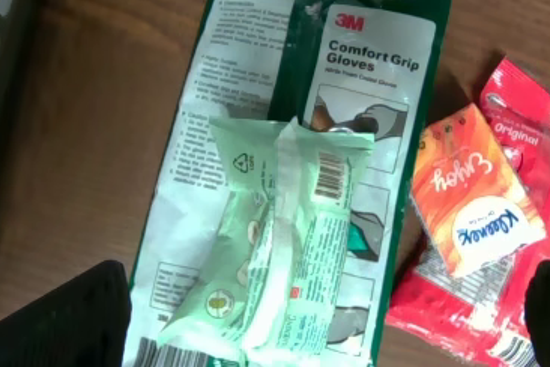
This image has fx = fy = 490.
Input: Is the light green packet @ (254, 315) less than 5 cm from the gripper's fingertips? Yes or no?
Output: No.
